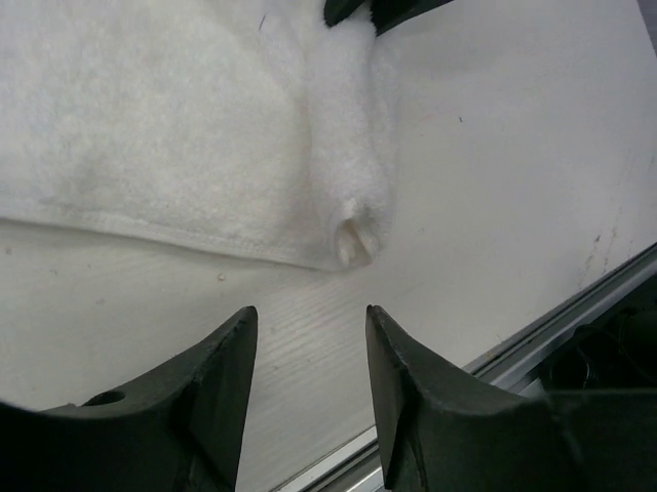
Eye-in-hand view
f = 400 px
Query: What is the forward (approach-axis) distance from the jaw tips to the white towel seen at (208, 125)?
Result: ~11.9 cm.
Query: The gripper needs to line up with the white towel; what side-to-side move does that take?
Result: Left: 6.1 cm.
